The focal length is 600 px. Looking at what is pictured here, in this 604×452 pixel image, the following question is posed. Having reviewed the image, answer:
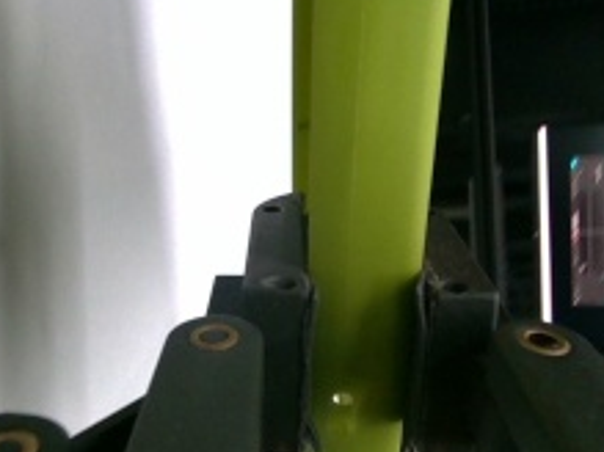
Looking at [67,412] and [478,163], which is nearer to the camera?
[67,412]

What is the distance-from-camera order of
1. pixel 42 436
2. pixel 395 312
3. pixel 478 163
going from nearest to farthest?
1. pixel 42 436
2. pixel 395 312
3. pixel 478 163

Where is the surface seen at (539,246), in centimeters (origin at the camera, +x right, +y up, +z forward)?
(58.7, -5.0, 150.7)

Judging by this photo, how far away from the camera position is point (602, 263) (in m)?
1.47

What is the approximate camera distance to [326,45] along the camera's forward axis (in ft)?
0.22

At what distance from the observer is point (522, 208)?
151.7cm

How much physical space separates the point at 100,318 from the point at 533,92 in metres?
1.40

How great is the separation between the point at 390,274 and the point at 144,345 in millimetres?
122

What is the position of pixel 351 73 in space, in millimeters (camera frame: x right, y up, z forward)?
(6, 18, 69)

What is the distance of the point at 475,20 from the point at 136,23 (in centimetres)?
107.2

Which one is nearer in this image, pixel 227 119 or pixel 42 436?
pixel 42 436

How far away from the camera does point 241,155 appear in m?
0.25

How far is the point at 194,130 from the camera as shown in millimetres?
212

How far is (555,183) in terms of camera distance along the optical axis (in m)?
1.45

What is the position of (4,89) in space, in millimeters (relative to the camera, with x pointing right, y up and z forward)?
(-66, 30, 128)

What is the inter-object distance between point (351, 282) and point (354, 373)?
14 millimetres

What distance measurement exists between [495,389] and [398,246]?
0.02 m

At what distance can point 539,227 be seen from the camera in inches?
58.74

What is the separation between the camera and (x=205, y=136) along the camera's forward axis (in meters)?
0.22

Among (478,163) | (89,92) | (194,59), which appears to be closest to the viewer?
(89,92)

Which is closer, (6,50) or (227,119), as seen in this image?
(6,50)

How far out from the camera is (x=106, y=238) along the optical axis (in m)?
0.16
